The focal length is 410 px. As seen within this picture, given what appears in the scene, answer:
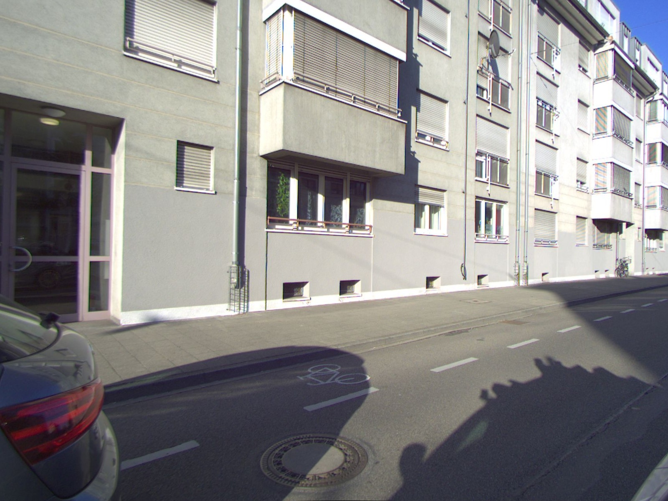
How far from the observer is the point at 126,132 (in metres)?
7.01

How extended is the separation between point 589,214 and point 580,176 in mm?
1953

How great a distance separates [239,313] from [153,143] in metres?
3.33

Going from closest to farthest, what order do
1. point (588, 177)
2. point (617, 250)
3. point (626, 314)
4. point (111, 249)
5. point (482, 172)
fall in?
point (111, 249)
point (626, 314)
point (482, 172)
point (588, 177)
point (617, 250)

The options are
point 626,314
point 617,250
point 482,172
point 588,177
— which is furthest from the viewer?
point 617,250

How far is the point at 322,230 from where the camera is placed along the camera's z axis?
9.60 meters

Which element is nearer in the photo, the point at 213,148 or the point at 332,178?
the point at 213,148

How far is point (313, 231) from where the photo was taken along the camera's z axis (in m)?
9.49

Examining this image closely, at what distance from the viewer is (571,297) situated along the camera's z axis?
1205cm

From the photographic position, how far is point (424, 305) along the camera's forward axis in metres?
9.60

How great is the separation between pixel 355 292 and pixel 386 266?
4.13 feet

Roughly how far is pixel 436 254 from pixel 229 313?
681 cm

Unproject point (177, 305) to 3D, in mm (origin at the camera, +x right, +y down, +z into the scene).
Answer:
(-2813, 959, 7589)

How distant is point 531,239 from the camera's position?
1623 centimetres

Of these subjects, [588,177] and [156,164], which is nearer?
[156,164]

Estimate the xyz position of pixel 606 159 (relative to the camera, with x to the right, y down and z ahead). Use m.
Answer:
(13.61, -4.36, 20.17)

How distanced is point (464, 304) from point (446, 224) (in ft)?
11.5

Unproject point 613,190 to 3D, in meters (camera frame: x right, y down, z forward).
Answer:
(13.73, -2.83, 19.87)

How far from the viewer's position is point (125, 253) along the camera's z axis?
7.03m

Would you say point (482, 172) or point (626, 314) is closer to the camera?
point (626, 314)

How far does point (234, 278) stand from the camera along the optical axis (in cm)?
817

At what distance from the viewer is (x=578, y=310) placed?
10.1 m

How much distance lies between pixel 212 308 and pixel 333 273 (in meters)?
3.03
